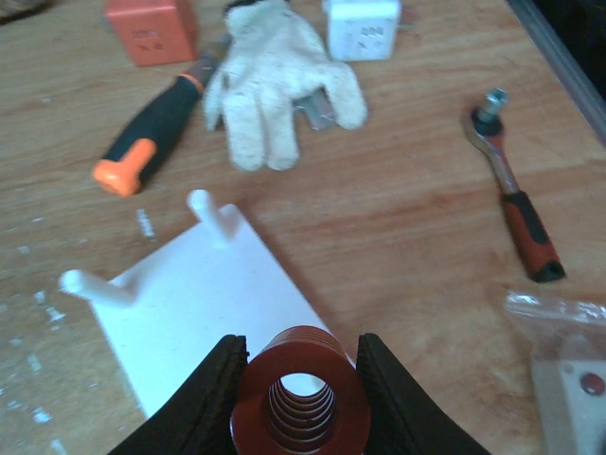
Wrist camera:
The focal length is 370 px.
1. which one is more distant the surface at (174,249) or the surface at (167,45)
the surface at (167,45)
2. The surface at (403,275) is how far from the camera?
26.3 centimetres
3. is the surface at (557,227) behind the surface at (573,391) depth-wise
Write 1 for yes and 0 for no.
1
